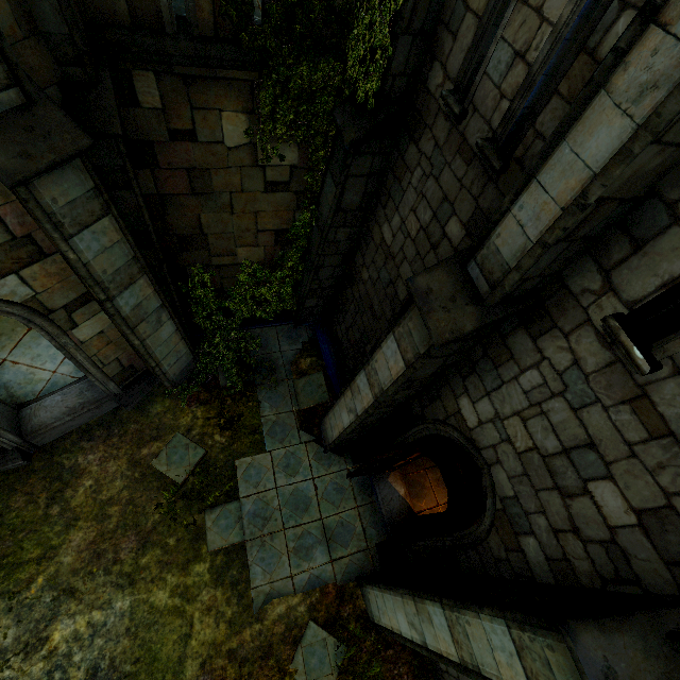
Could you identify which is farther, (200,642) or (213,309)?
(213,309)

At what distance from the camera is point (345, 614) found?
6301mm

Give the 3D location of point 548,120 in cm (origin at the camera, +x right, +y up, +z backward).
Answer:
(181, 190, -295)

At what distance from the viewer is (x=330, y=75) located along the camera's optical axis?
4984 millimetres

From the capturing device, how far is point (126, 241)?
202 inches

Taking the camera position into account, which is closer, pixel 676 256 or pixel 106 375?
pixel 676 256

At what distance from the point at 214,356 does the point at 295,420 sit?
2560 millimetres

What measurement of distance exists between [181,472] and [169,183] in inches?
219

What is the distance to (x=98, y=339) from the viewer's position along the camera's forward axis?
248 inches

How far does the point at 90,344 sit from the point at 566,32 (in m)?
7.71

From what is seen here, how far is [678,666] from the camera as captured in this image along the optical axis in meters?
2.14

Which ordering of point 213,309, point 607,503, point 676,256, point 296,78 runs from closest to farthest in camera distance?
point 676,256
point 607,503
point 296,78
point 213,309

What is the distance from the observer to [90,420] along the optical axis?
7617mm

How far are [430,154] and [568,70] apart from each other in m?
1.95

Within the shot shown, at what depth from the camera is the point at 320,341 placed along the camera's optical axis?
916cm

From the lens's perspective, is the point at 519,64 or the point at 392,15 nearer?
the point at 519,64

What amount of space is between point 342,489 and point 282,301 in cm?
470

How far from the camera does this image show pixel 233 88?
4.94m

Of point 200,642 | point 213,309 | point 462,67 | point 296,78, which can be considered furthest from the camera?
point 213,309

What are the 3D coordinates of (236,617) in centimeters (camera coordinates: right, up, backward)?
(-188, -505, -618)

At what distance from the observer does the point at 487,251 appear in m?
3.23

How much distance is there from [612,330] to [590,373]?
487mm

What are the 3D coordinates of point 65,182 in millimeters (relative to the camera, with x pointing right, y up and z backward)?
(-3272, 1880, -4051)
